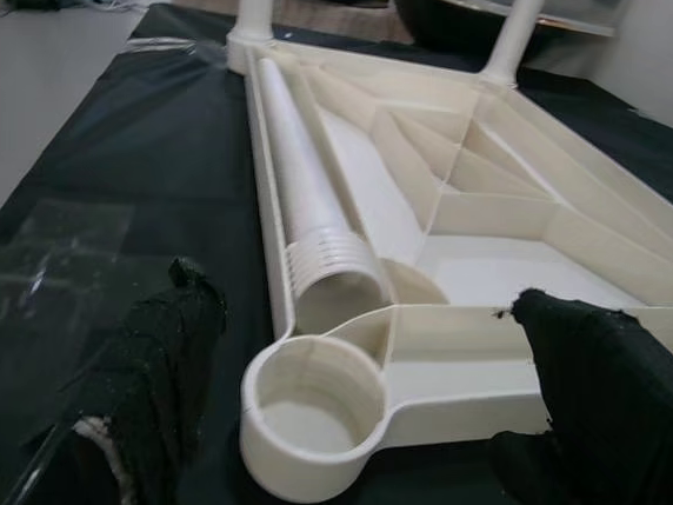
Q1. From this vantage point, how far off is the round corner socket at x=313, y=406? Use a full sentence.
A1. The distance between the lens and the round corner socket at x=313, y=406 is 20.3 cm.

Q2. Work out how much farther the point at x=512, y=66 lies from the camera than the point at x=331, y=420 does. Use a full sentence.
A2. The camera's distance to the point at x=512, y=66 is greater than its distance to the point at x=331, y=420 by 42.9 cm.

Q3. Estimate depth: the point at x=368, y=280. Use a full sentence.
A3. The picture puts the point at x=368, y=280 at a depth of 22.5 cm.

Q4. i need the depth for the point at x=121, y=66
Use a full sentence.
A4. From the viewpoint of this photo, the point at x=121, y=66 is 49.5 cm away.

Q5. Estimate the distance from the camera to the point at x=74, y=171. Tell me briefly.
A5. The camera depth at the point at x=74, y=171 is 32.5 cm.

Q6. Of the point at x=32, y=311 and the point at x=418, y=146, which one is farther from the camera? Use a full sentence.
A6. In this photo, of the point at x=418, y=146 and the point at x=32, y=311, the more distant one is the point at x=418, y=146.

